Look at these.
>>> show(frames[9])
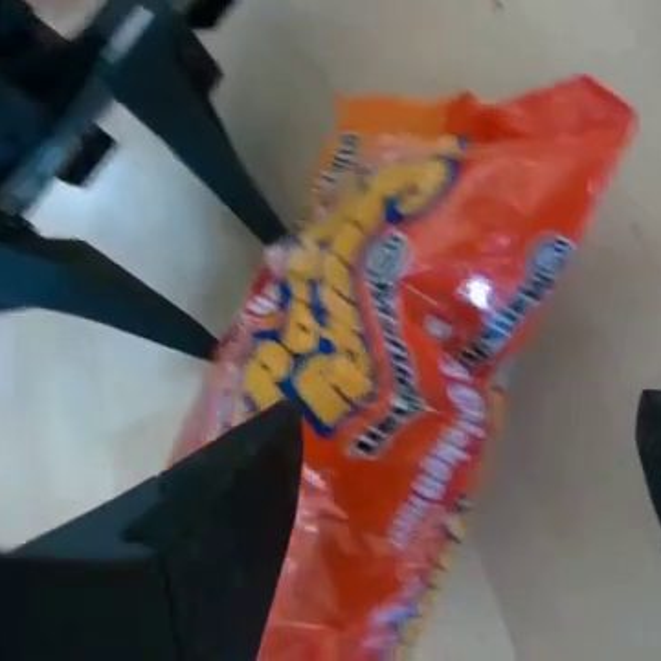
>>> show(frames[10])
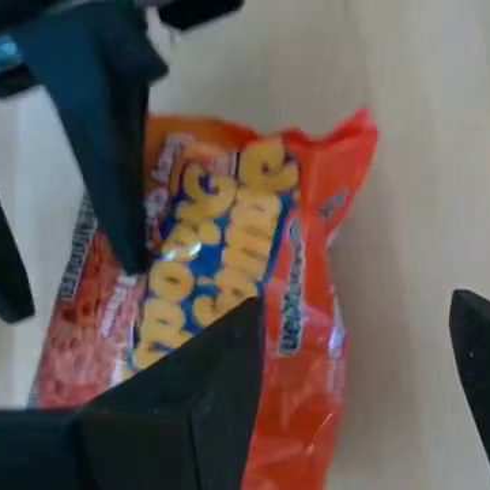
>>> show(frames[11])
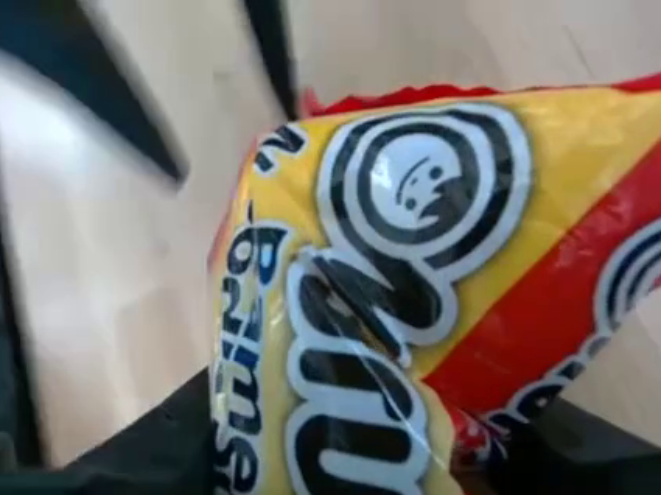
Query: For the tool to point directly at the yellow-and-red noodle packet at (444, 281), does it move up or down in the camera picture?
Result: Up.
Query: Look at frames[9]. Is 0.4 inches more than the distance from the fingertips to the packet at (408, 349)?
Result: No.
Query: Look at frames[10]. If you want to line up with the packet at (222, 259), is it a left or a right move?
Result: Left.
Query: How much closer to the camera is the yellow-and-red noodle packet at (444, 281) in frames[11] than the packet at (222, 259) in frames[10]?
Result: 3 inches.
